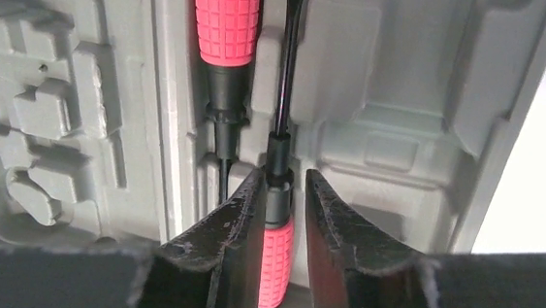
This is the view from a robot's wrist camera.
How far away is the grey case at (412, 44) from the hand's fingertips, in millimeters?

roughly 67 millimeters

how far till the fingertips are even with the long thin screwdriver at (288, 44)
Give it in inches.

Around 1.0 inches forward.

